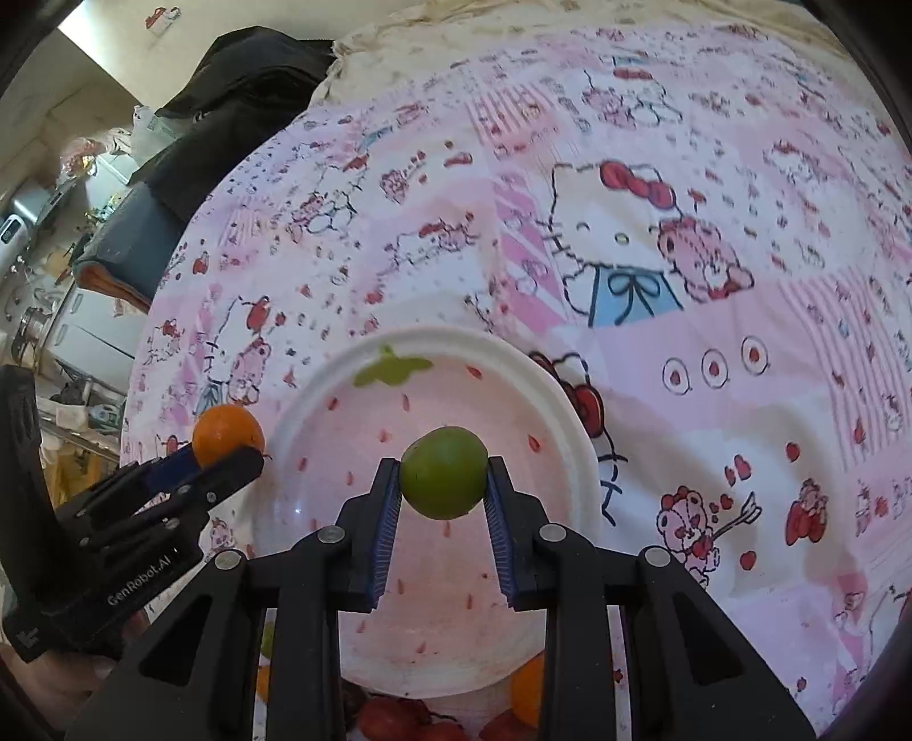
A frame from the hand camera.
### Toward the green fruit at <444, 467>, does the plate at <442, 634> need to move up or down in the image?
up

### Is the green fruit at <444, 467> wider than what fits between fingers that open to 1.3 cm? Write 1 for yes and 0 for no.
1

